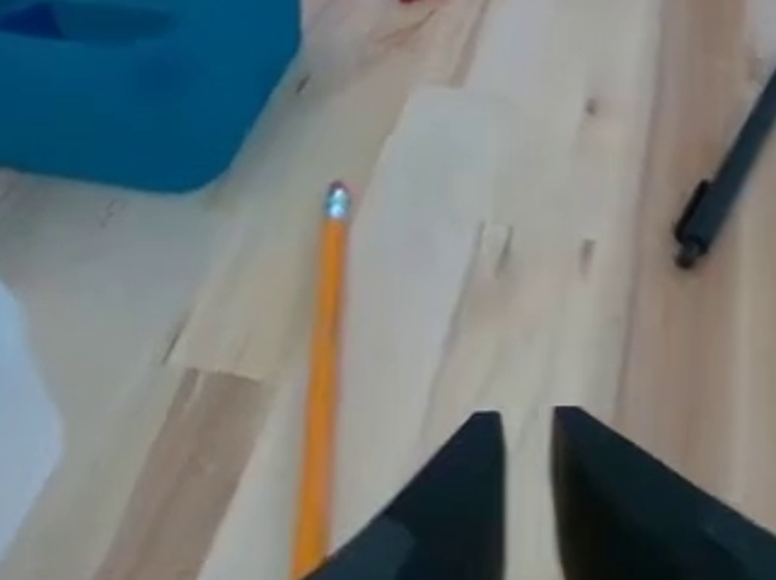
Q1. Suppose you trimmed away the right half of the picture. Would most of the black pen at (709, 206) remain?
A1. No.

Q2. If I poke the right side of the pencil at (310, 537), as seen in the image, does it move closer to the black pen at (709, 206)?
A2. No.

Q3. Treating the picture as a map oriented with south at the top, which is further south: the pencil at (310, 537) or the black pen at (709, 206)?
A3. The black pen.

